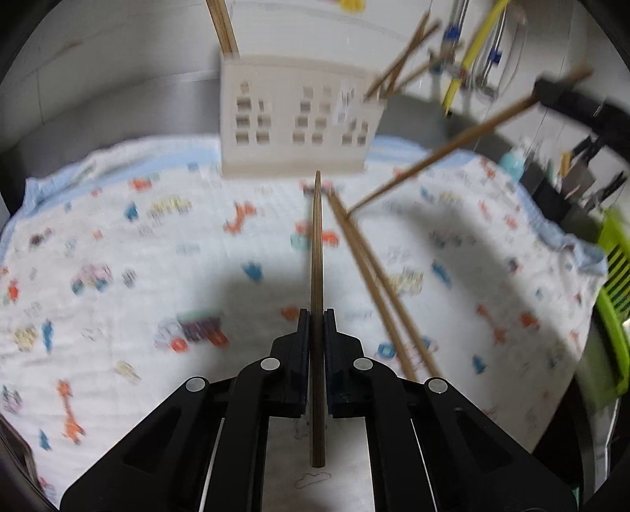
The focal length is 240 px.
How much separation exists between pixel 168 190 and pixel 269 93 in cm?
15.2

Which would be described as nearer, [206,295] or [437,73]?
[206,295]

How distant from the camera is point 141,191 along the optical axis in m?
0.22

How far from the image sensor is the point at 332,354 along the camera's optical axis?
0.282 feet

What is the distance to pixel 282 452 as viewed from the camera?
106 mm

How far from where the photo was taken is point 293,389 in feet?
0.23

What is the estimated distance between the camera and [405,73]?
1.124ft

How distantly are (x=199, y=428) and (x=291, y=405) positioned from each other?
0.099 feet

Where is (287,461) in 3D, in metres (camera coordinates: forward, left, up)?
(0.102, 0.018, -0.120)

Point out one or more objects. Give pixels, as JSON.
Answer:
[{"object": "green rack", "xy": [614, 299]}, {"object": "brown chopstick", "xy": [317, 252]}]

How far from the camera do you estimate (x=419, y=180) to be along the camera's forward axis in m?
0.35

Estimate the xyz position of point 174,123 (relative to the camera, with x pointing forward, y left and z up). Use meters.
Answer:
(0.258, 0.200, 0.183)

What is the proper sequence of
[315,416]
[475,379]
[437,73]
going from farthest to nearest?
[437,73], [475,379], [315,416]

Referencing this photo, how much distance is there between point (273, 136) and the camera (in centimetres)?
23.5

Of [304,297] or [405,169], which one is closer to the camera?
[304,297]

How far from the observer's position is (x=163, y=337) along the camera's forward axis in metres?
0.14

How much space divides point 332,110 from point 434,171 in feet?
0.85

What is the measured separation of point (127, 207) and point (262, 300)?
0.19 metres
